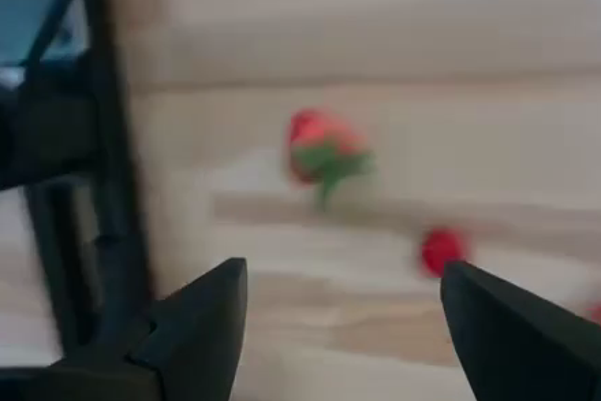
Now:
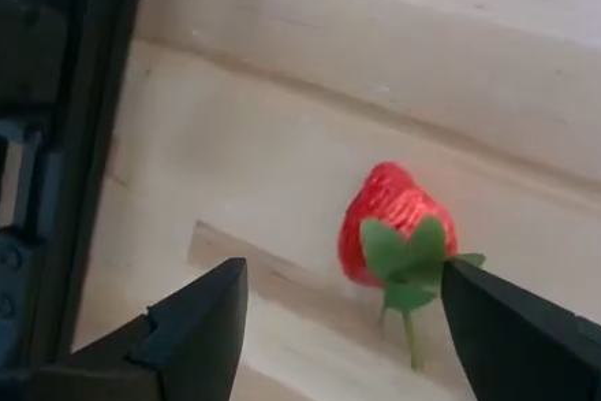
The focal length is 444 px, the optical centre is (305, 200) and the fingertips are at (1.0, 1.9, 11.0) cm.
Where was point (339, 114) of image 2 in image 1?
[270, 91]
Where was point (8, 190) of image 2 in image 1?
[87, 216]
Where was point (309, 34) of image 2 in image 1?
[231, 53]
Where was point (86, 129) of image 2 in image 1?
[121, 162]
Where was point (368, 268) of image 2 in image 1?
[300, 174]
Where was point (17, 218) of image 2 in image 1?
[101, 231]
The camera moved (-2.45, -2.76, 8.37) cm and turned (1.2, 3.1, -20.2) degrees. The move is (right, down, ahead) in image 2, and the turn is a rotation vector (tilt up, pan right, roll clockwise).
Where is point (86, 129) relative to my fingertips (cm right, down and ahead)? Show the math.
Same point in image 1: (121, 162)
Lens distortion: small
With the camera's turn undone = (121, 162) rotated by (-1.2, -3.1, 20.2) degrees = (117, 104)
Parallax in x = 117 - 86 = 31 px
Pixels from centre = 117 - 305 = -188 px
Depth = (focal length × move right - pixels from centre × move ahead) / parallax = (444 × (-2.45) - (-188) × 8.37) / 31 = (-1087.8 - (-1573.56)) / 31 = 485.76 / 31 = 15.7 cm
Right of the camera = (x - centre x) × depth / focal length = (86 - 305) × 15.7 / 444 = -7.7 cm
Down from the camera = (y - centre y) × depth / focal length = (129 - 200) × 15.7 / 444 = -2.5 cm
Offset = (right, down, depth) - fingertips = (-7.7, -2.5, 15.7) - (1.0, 1.9, 11.0) = (-8.7, -4.4, 4.7) cm
Between the fingers? no
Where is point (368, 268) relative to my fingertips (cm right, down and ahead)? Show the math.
Same point in image 1: (300, 174)
Lens distortion: small
With the camera's turn undone = (300, 174) rotated by (-1.2, -3.1, 20.2) degrees = (284, 179)
Parallax in y = 179 - 268 = -89 px
Pixels from centre = 179 - 200 = -21 px
Depth = (focal length × move down - pixels from centre × move ahead) / parallax = (444 × (-2.76) - (-21) × 8.37) / (-89) = (-1225.44 - (-175.77)) / (-89) = -1049.67 / (-89) = 11.8 cm
Right of the camera = (x - centre x) × depth / focal length = (368 - 305) × 11.8 / 444 = 1.7 cm
Down from the camera = (y - centre y) × depth / focal length = (268 - 200) × 11.8 / 444 = 1.8 cm
Offset = (right, down, depth) - fingertips = (1.7, 1.8, 11.8) - (1.0, 1.9, 11.0) = (0.7, -0.1, 0.8) cm
Between the fingers? maybe
